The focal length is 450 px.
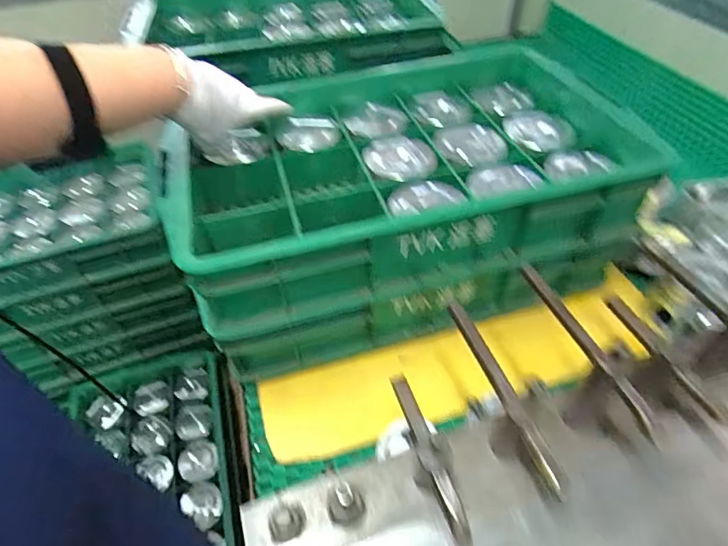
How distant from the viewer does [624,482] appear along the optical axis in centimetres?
29.8

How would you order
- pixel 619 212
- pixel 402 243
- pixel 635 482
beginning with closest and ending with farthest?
1. pixel 635 482
2. pixel 402 243
3. pixel 619 212

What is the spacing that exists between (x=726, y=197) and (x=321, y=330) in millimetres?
616

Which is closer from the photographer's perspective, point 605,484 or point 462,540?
point 462,540

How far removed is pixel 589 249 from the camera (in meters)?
0.516

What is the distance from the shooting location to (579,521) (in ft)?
0.931

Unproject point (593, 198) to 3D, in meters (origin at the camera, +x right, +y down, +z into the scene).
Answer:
(0.230, -0.075, 0.456)

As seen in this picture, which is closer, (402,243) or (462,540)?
(462,540)

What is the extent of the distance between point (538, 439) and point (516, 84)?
1.800 feet

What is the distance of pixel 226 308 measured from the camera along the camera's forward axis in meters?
0.439

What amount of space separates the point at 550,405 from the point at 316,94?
52.4 cm

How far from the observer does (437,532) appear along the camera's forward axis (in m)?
0.281

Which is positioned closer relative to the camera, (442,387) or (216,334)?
(216,334)

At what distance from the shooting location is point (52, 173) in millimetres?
1033

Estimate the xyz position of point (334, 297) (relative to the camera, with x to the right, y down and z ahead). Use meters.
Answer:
(-0.030, 0.024, 0.460)

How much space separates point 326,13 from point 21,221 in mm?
768

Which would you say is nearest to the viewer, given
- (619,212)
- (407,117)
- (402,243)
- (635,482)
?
(635,482)

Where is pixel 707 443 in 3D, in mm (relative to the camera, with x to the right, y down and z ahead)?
(239, 119, 316)

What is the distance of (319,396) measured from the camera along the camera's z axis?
538mm

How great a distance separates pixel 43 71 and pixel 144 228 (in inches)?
23.73

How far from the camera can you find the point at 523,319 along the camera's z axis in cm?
55.4

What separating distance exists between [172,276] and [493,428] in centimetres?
78.8

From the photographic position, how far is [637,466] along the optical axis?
0.303 metres
